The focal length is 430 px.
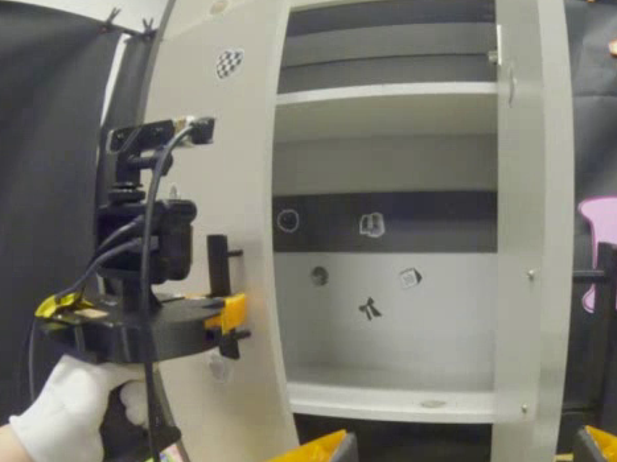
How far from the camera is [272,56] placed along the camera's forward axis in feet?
1.473

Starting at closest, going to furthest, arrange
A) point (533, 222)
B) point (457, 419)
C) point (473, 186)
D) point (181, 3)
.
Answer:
point (533, 222), point (457, 419), point (181, 3), point (473, 186)

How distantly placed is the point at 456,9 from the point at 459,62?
0.807 feet

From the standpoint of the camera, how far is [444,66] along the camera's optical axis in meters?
0.730

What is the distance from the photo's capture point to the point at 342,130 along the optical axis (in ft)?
2.351

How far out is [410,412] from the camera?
20.36 inches

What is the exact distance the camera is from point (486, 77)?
70.0 centimetres

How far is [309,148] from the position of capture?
869 millimetres

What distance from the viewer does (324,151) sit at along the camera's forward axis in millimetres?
858

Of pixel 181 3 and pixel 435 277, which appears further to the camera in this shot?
pixel 435 277

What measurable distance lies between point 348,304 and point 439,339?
8.08 inches

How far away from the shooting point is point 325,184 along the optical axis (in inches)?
33.98

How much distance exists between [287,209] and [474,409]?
22.81 inches

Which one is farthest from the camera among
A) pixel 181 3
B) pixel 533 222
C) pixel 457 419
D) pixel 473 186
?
pixel 473 186

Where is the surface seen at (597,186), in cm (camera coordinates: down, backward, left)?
(-13.9, -83.0, -66.8)

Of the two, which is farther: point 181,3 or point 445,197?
point 445,197

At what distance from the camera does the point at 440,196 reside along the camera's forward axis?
0.781 metres

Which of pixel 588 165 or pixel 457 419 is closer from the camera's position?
pixel 457 419

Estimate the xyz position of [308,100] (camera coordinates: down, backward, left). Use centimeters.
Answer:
(-18.6, -52.3, 1.0)

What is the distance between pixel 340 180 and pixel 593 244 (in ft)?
2.011

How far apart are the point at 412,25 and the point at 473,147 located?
298 millimetres

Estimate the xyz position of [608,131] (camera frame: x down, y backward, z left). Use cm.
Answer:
(-30.6, -82.2, -69.9)

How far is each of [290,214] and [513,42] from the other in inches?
25.61
